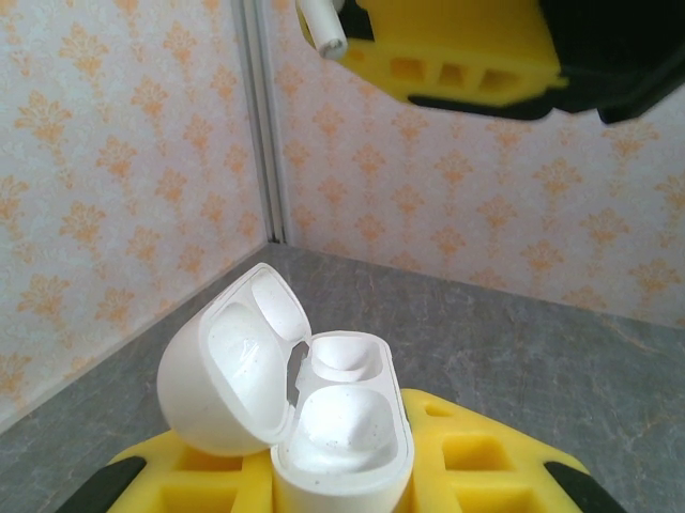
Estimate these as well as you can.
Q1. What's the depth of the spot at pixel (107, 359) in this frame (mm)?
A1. Roughly 531 millimeters.

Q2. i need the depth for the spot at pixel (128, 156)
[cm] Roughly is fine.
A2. Its depth is about 55 centimeters.

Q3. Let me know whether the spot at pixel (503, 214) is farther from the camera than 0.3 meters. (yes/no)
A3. yes

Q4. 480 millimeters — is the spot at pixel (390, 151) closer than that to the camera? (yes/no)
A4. no

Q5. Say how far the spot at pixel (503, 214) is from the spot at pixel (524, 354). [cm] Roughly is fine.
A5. About 22 centimeters, straight-line.

